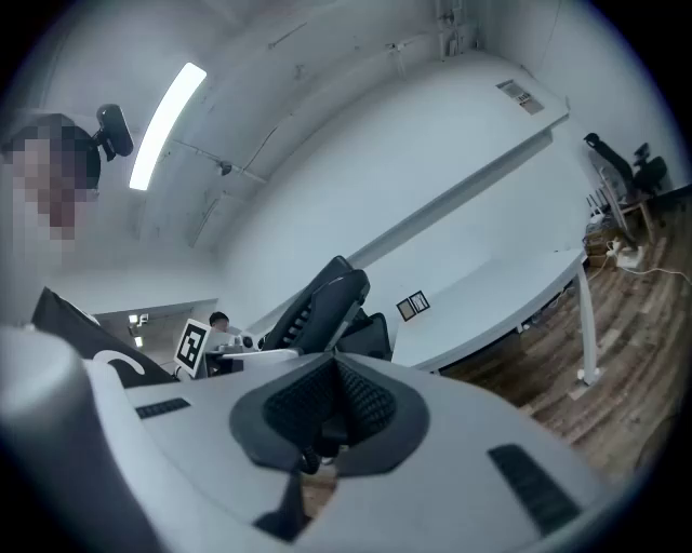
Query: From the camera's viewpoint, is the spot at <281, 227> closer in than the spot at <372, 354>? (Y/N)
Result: N
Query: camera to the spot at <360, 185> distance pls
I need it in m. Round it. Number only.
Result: 1.4
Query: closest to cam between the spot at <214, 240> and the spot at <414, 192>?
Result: spot at <414, 192>
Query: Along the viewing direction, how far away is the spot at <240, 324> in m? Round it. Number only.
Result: 2.1
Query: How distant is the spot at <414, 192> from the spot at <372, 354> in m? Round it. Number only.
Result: 1.4
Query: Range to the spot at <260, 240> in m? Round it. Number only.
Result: 1.9
